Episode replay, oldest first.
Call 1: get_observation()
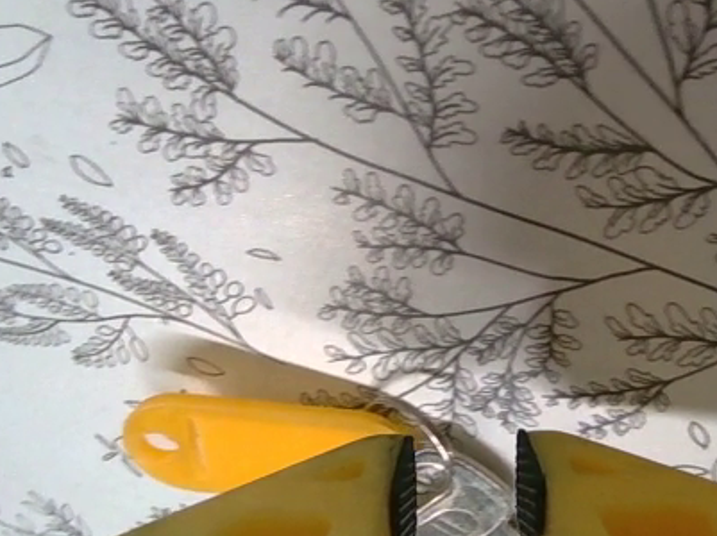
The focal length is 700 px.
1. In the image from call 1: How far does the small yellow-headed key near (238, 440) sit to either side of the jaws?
left by 38 mm
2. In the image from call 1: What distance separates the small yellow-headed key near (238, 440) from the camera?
116 mm
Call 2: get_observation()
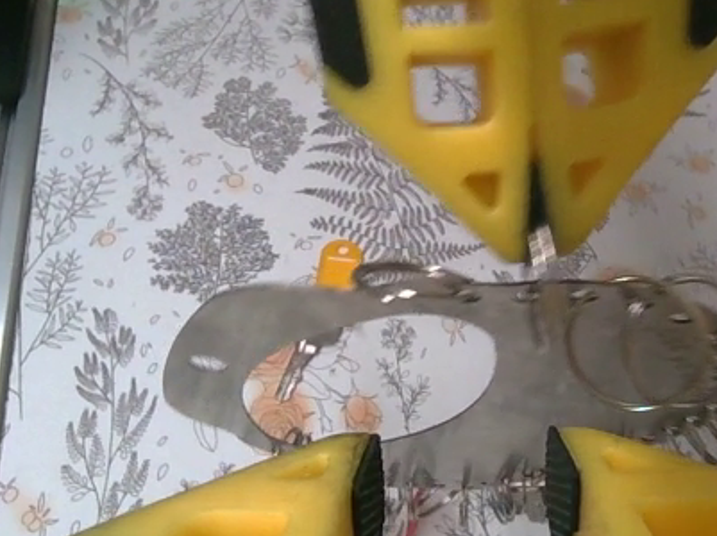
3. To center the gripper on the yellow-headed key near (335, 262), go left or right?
left
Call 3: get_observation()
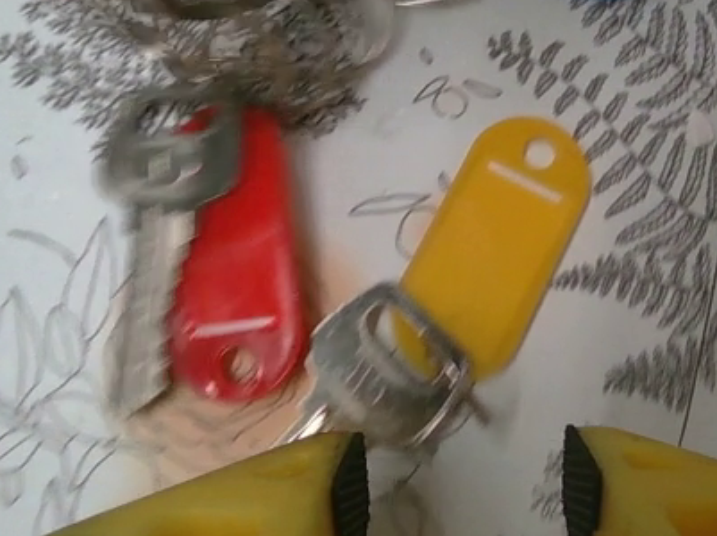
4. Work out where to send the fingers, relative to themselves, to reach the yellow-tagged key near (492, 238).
right by 5 mm, then up by 15 mm, then forward by 36 mm
